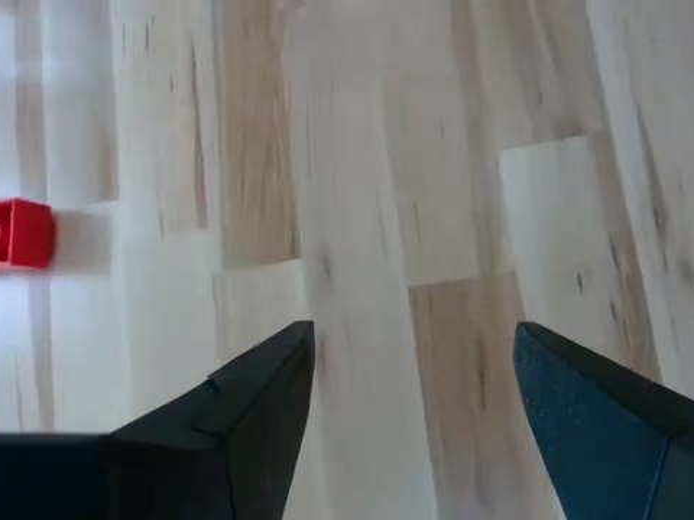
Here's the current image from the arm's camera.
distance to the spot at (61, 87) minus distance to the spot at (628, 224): 8.3 cm
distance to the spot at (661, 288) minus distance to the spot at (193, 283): -5.5 cm
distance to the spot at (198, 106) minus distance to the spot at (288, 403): 14.0 cm
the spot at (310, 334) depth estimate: 10.0 cm
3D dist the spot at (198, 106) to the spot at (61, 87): 8.2 cm
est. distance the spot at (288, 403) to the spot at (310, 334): 2.0 cm
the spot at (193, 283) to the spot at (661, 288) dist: 18.8 cm
